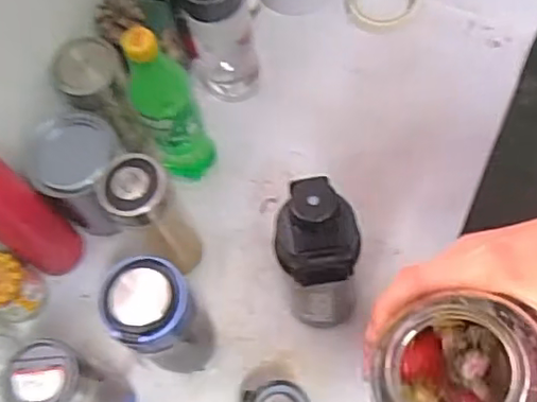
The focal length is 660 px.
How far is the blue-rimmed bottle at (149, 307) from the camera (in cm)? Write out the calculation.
Edges: (157, 256), (157, 366)
True size ≈ 10.4 cm
Apparent size = 366 - 256 = 110 px
Depth = focal length * true size / apparent size = 660 * 10.4 / 110 = 62.4 cm
